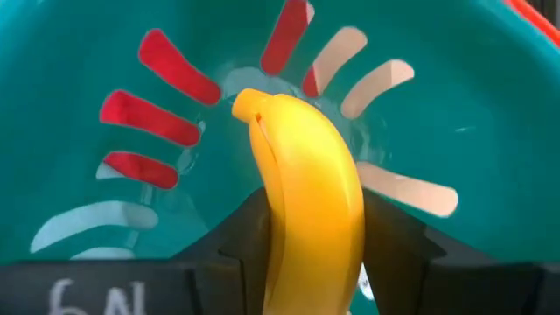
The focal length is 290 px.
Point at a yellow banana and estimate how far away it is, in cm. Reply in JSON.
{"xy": [305, 183], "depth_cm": 8.9}
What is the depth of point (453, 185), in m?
0.132
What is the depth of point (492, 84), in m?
0.112
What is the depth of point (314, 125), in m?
0.097
